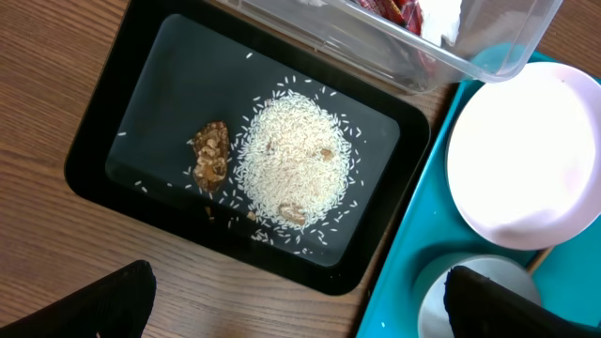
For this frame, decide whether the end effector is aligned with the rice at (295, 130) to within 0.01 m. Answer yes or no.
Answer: no
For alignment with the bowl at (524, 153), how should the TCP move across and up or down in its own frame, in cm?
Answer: In the tool frame, pointing the fingers straight at the bowl at (524, 153) calls for a shift of 23.3 cm to the right and 5.2 cm down.
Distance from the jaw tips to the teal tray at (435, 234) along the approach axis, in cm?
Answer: 18.8 cm ahead.
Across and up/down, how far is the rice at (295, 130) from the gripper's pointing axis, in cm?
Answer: Aligning the claw with the rice at (295, 130) in the tool frame takes 0.6 cm to the left and 2.3 cm down.
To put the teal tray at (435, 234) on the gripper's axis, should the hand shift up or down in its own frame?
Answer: In the gripper frame, the vertical direction toward the teal tray at (435, 234) is down.
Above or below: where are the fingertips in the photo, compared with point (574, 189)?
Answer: The fingertips appear below point (574, 189) in the photo.
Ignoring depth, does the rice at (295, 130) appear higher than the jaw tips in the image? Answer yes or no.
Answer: Yes.
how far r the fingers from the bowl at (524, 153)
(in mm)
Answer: The fingertips are 325 mm from the bowl at (524, 153).
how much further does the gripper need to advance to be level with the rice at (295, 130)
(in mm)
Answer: Close to 206 mm.
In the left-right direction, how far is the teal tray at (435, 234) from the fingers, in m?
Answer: Approximately 0.141 m to the right.
